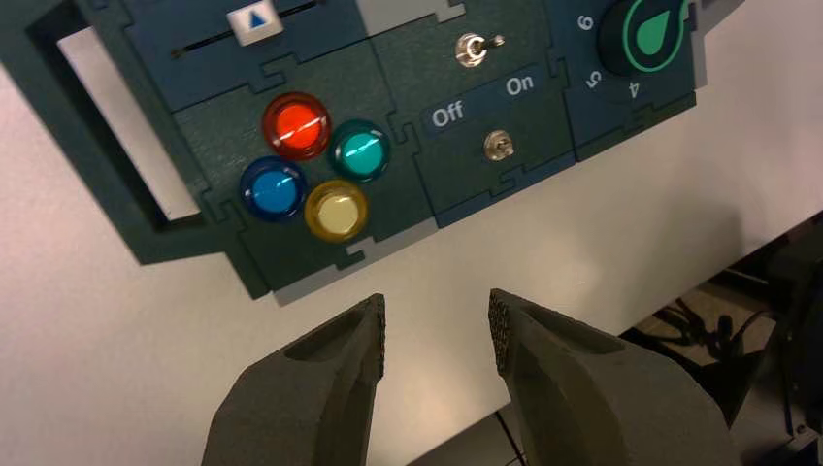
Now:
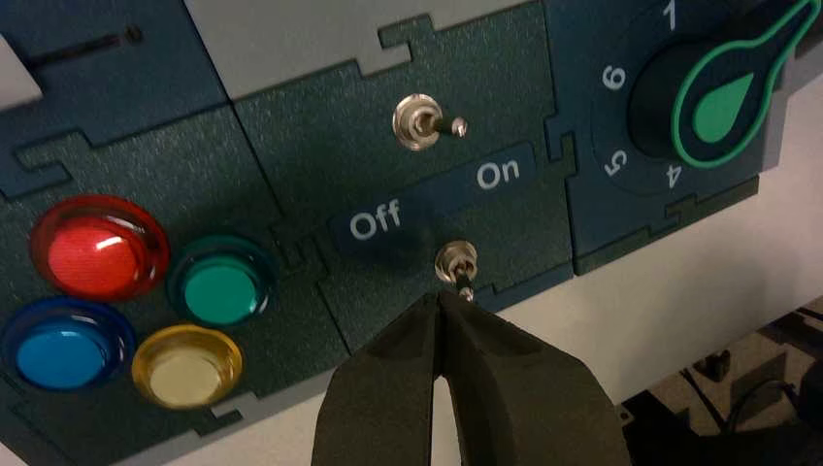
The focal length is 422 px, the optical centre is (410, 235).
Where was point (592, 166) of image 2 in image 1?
[578, 81]
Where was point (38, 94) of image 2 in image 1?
[281, 31]
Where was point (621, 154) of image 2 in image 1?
[597, 73]
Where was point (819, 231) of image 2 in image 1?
[775, 167]
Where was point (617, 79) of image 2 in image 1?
[587, 23]
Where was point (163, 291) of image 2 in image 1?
[327, 155]
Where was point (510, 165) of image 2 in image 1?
[527, 79]
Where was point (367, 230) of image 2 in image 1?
[442, 120]
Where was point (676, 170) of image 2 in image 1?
[636, 85]
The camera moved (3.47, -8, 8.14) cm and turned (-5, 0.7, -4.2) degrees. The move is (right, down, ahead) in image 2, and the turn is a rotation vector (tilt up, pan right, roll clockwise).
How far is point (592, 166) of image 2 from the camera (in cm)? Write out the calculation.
Same point in image 1: (578, 81)
Lens distortion: small
Without the rotation = (578, 81) rotated by (5, -0.7, 4.2) degrees = (590, 52)
Disparity in y = 52 - 166 = -114 px
Pixels from centre = 52 - 235 = -183 px
Depth = (focal length * move down - pixels from centre * move ahead) / disparity = (422 * (-8) - (-183) * 8.14) / (-114) = (-3376 - (-1489.62)) / (-114) = -1886.38 / (-114) = 16.5 cm
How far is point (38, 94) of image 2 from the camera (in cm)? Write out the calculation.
Same point in image 1: (281, 31)
Lens distortion: small
Without the rotation = (281, 31) rotated by (5, -0.7, 4.2) degrees = (286, -27)
Disparity in x = 286 - 38 = 248 px
Pixels from centre = 286 - 410 = -124 px
Depth = (focal length * move right - pixels from centre * move ahead) / disparity = (422 * 3.47 - (-124) * 8.14) / 248 = (1464.34 - (-1009.36)) / 248 = 2473.7 / 248 = 10.0 cm
